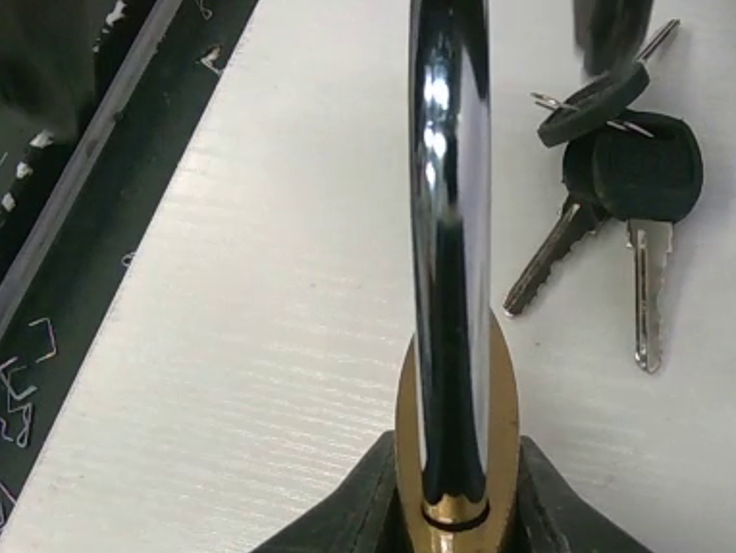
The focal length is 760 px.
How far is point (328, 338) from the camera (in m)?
0.18
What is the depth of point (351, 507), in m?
0.10
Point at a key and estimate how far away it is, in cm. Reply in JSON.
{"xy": [644, 178], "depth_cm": 17.7}
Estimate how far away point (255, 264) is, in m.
0.19
